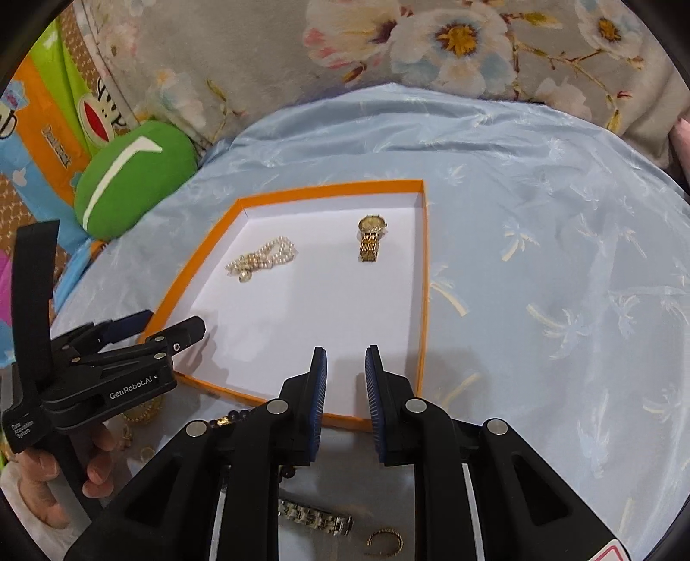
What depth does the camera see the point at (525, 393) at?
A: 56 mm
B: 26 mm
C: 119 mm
C: 119 mm
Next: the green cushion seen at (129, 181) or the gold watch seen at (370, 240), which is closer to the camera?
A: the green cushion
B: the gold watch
B: the gold watch
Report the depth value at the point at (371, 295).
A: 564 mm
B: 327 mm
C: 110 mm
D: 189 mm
D: 189 mm
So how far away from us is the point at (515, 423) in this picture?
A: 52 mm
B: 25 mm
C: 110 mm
C: 110 mm
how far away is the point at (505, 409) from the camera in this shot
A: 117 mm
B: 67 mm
A: 117 mm
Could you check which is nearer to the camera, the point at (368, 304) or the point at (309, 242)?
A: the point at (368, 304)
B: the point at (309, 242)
A: the point at (368, 304)
